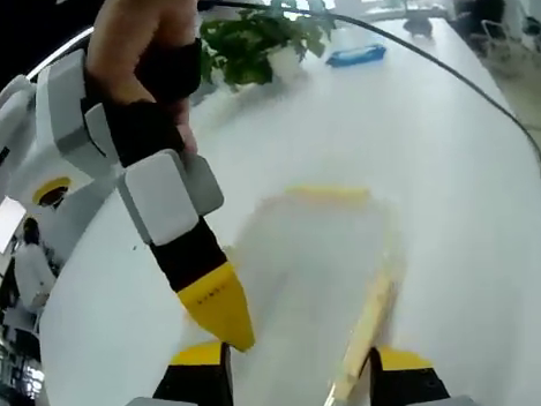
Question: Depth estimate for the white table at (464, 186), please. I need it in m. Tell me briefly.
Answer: The white table at (464, 186) lies at roughly 0.189 m from the camera.

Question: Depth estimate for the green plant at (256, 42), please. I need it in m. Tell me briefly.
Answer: The green plant at (256, 42) lies at roughly 0.516 m from the camera.

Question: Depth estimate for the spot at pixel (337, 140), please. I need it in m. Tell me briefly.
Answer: The spot at pixel (337, 140) lies at roughly 0.336 m from the camera.

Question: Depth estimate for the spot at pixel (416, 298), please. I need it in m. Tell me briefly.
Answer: The spot at pixel (416, 298) lies at roughly 0.148 m from the camera.

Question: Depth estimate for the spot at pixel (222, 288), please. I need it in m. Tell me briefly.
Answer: The spot at pixel (222, 288) lies at roughly 0.092 m from the camera.

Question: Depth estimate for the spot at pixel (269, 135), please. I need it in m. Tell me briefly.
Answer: The spot at pixel (269, 135) lies at roughly 0.445 m from the camera.

